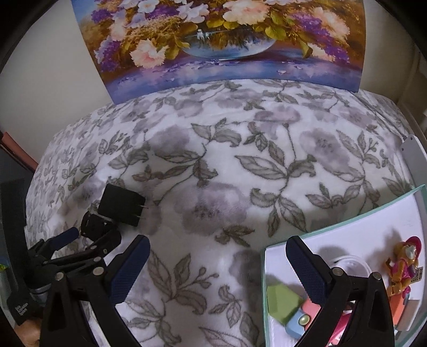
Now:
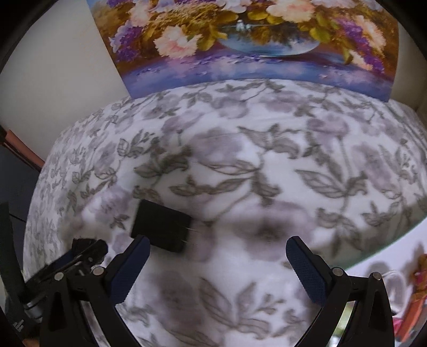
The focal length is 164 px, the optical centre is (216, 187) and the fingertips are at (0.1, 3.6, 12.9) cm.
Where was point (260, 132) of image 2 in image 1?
[206, 126]
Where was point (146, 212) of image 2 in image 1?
[110, 193]
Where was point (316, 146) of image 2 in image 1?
[259, 134]
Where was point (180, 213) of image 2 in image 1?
[136, 194]
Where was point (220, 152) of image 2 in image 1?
[171, 145]
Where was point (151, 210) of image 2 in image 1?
[114, 192]
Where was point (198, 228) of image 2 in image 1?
[149, 206]
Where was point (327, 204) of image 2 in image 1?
[264, 185]
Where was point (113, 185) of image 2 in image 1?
[92, 177]
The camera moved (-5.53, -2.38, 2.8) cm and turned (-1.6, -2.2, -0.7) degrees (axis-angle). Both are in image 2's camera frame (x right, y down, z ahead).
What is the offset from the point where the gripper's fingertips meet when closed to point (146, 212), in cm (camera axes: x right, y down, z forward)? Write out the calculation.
Same point in image 1: (110, 193)
Lens distortion: too large to triangulate
Depth ~ 14.6 cm
Right of the camera ~ -6.7 cm
Down from the camera ~ 2.4 cm
Offset = (right, down, depth) - fingertips = (-6.7, 2.4, 14.6) - (0.1, 3.6, 12.9) = (-6.8, -1.2, 1.7) cm
If I closed now, would that point be between the fingertips? no
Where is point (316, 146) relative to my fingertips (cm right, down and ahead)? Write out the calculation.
Same point in image 1: (259, 134)
Lens distortion: too large to triangulate
Depth ~ 16.4 cm
Right of the camera ~ 11.9 cm
Down from the camera ~ -4.8 cm
Offset = (right, down, depth) - fingertips = (11.9, -4.8, 16.4) - (0.1, 3.6, 12.9) = (11.8, -8.4, 3.5) cm
If I closed now, would that point be between the fingertips? no
